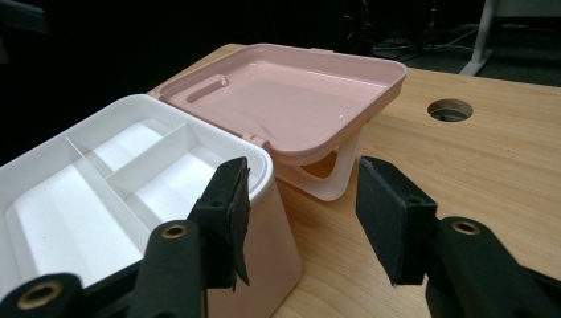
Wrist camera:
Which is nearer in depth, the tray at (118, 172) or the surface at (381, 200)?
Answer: The surface at (381, 200)
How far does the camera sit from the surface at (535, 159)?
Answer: 11.1 inches
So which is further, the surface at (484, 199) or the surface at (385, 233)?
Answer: The surface at (484, 199)
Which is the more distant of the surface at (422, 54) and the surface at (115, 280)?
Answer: The surface at (422, 54)
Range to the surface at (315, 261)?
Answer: 10.0 inches
